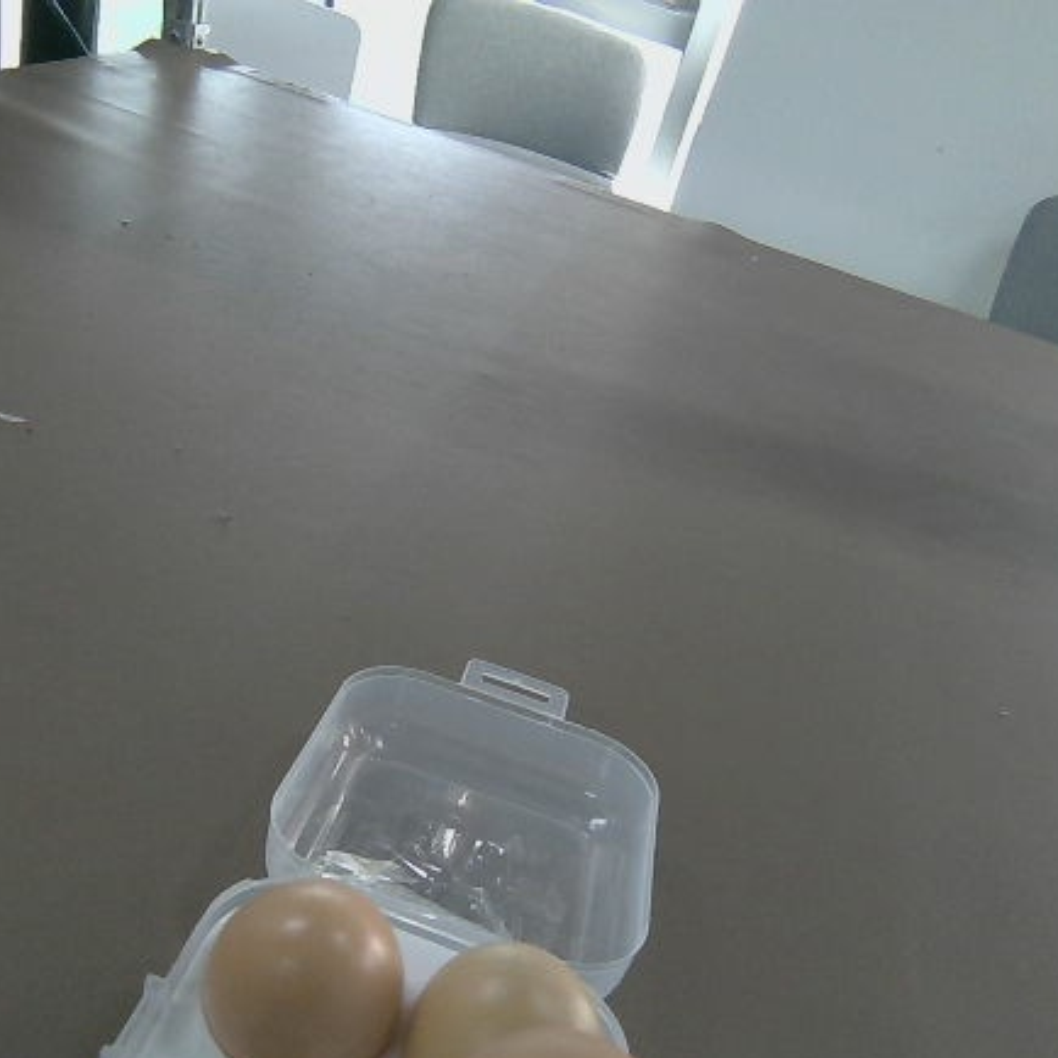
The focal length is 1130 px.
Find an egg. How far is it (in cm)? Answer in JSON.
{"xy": [303, 981], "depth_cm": 22.3}
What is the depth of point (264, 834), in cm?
32.7
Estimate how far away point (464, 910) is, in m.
0.317
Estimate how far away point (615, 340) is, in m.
0.763
